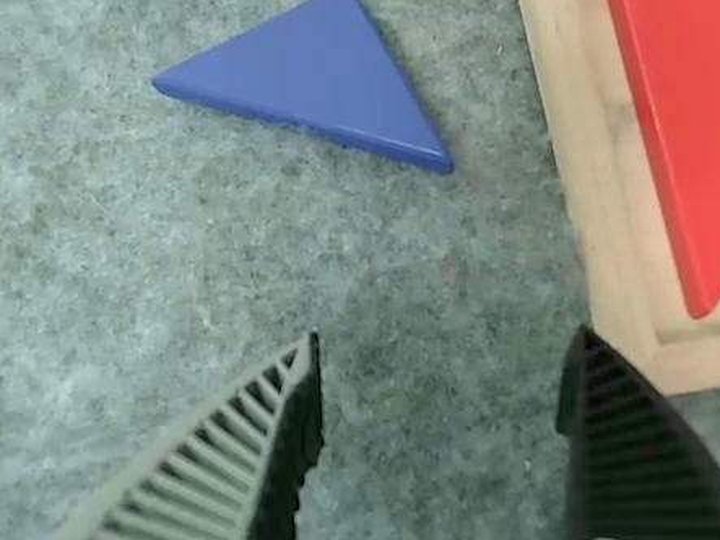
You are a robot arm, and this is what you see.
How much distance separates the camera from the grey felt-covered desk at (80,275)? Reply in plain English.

The camera sees the grey felt-covered desk at (80,275) at a depth of 12.5cm.

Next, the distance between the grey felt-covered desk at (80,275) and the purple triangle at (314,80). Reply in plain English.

Taking depth into account, the grey felt-covered desk at (80,275) and the purple triangle at (314,80) are 5.1cm apart.

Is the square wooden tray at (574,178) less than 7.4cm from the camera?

no

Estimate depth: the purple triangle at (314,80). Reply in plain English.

The range from the camera to the purple triangle at (314,80) is 12.8cm.

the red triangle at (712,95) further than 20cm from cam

no

